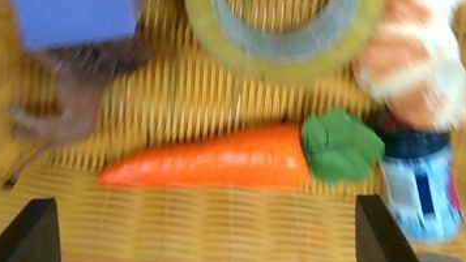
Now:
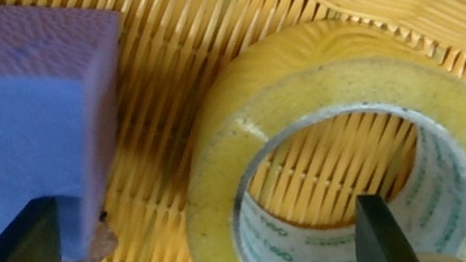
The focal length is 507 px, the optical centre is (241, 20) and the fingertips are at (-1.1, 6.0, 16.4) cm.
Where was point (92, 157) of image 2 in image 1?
out of view
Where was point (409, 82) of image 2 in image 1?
out of view
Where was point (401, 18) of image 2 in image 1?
out of view
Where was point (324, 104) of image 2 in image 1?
out of view
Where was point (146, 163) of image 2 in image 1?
[164, 4]
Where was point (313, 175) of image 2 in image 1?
out of view
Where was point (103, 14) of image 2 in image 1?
out of view
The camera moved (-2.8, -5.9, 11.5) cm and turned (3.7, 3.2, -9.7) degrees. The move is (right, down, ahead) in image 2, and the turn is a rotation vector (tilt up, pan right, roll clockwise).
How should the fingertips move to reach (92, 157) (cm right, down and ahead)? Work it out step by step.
Same point in image 1: out of view, so can't triangulate
Depth ≈ 14.8 cm
Right of the camera = (x - centre x) × depth / focal length = (92 - 241) × 14.8 / 507 = -4.3 cm
Down from the camera = (y - centre y) × depth / focal length = (157 - 20) × 14.8 / 507 = 4.0 cm
Offset = (right, down, depth) - fingertips = (-4.3, 4.0, 14.8) - (-1.1, 6.0, 16.4) = (-3.2, -2.0, -1.6) cm
Between the fingers? no
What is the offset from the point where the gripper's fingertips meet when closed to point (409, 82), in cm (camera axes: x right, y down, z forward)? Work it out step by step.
Same point in image 1: out of view, so can't triangulate
Depth ≈ 15.3 cm
Right of the camera = (x - centre x) × depth / focal length = (409 - 241) × 15.3 / 507 = 5.1 cm
Down from the camera = (y - centre y) × depth / focal length = (82 - 20) × 15.3 / 507 = 1.9 cm
Offset = (right, down, depth) - fingertips = (5.1, 1.9, 15.3) - (-1.1, 6.0, 16.4) = (6.2, -4.1, -1.1) cm
Between the fingers? no
